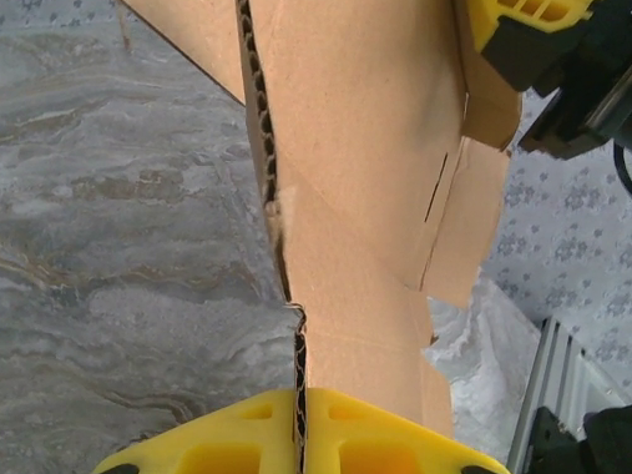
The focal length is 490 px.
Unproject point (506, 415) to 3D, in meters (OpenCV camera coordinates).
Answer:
(0.234, 0.220, 0.613)

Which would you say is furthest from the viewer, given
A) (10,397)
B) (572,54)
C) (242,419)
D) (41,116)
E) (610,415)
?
(610,415)

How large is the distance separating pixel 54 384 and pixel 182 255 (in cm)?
16.5

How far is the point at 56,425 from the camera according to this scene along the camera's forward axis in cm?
32.2

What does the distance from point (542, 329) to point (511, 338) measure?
12.8 centimetres

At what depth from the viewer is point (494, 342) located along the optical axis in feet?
2.264

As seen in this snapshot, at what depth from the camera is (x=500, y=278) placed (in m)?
0.854

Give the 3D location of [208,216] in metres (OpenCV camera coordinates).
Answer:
(-0.113, -0.022, 0.512)

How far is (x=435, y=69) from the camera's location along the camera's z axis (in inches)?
11.20

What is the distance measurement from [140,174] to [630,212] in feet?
2.187

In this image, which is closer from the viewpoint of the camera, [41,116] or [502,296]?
[41,116]

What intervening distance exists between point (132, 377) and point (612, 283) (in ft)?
2.346

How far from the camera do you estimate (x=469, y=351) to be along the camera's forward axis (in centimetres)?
64.5

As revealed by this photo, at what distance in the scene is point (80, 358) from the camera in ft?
1.167

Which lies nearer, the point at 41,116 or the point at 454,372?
the point at 41,116

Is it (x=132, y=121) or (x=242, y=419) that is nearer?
(x=242, y=419)

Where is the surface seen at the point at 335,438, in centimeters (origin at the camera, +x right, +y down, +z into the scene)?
(0.3, 2.9, 7.0)

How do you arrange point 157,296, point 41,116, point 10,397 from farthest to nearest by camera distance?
point 41,116
point 157,296
point 10,397

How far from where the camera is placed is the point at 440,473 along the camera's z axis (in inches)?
2.43

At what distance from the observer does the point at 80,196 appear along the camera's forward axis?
1.423 ft

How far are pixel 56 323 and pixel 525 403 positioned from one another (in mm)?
573

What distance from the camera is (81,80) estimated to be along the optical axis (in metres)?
0.513

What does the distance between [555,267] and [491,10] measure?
647 millimetres
